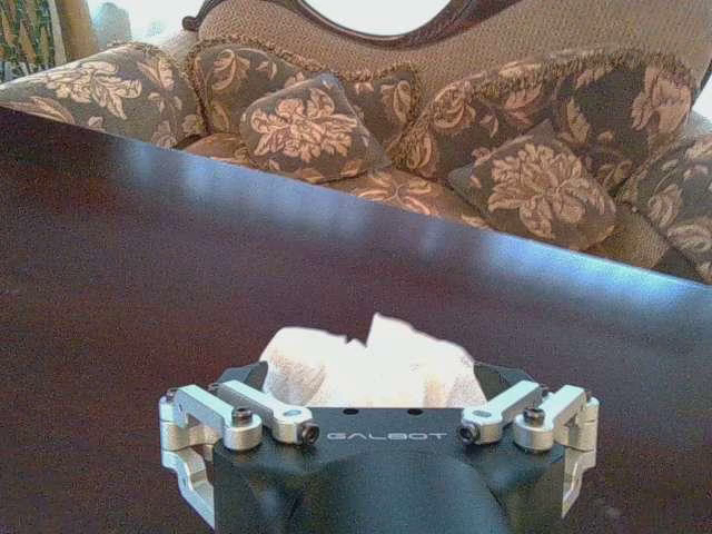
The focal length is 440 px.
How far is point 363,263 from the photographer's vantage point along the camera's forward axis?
322mm

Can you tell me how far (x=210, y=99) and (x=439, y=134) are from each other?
2.280 feet

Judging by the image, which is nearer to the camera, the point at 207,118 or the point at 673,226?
the point at 673,226

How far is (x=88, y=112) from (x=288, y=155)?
46.5 centimetres

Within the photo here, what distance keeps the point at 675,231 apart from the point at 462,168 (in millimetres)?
529

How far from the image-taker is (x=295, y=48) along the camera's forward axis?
1.36 m

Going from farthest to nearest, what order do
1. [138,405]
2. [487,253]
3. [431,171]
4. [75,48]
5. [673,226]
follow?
[75,48]
[431,171]
[673,226]
[487,253]
[138,405]

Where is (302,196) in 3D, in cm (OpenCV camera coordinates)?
(-4.4, -6.5, 38.4)

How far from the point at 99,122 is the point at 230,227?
874 mm

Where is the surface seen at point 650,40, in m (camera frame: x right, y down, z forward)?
(0.841, -0.650, 1.218)

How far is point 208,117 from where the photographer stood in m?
1.34

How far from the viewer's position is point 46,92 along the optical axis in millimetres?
948

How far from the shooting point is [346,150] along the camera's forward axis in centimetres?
116.1

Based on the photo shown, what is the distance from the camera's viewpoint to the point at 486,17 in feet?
4.36

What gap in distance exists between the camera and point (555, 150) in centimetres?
117.0

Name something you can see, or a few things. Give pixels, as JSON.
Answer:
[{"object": "crumpled white paper wad", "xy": [373, 361]}]

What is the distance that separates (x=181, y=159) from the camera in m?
0.40

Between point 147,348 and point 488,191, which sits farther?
point 488,191
